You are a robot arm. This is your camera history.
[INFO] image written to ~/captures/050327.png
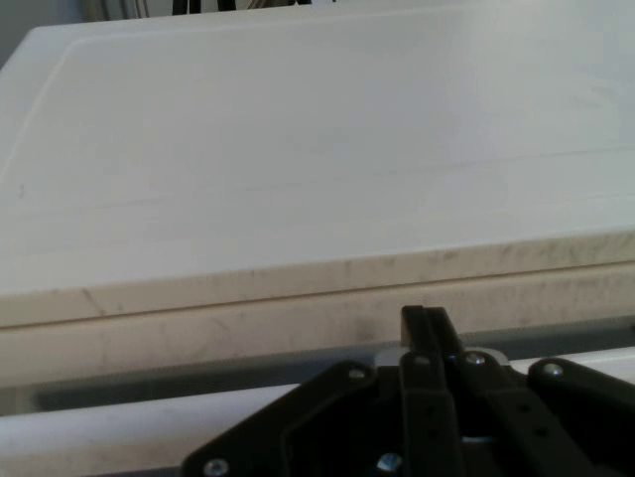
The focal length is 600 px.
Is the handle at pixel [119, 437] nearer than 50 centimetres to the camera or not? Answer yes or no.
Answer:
Yes.
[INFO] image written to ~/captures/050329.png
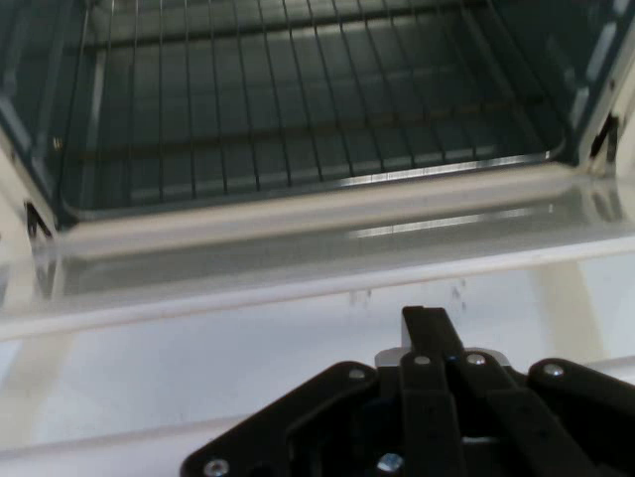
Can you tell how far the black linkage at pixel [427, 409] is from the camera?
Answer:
11 centimetres.
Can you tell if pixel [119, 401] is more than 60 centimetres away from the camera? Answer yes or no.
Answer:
No.
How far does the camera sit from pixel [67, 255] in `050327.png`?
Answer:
24 centimetres.
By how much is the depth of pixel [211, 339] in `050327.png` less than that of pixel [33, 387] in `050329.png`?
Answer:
16 centimetres.
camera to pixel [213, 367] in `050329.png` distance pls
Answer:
40 centimetres.
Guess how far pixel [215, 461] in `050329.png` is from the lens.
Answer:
10 centimetres.
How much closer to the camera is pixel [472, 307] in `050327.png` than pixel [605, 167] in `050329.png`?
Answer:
18 centimetres.
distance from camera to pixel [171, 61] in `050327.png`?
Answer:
39 centimetres.
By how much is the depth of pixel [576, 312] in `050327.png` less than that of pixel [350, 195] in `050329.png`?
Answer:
16 centimetres.
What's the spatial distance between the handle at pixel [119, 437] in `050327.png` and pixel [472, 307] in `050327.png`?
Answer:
14 centimetres.
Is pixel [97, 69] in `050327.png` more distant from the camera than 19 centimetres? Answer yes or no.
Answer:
Yes.
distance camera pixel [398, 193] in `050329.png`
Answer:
42 centimetres.
